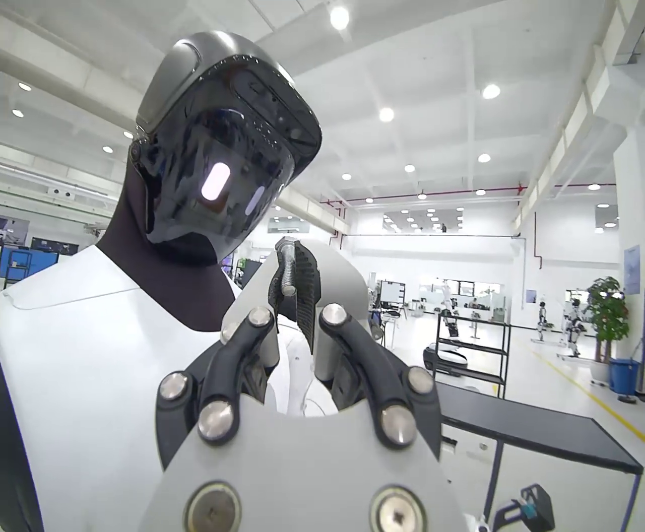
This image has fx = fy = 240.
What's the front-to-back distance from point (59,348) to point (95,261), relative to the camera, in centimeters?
6.2 cm

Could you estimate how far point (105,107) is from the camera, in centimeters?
336.0 cm

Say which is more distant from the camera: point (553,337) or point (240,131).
Point (553,337)

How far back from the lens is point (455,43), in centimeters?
286.8 cm

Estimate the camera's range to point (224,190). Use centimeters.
24.8 cm

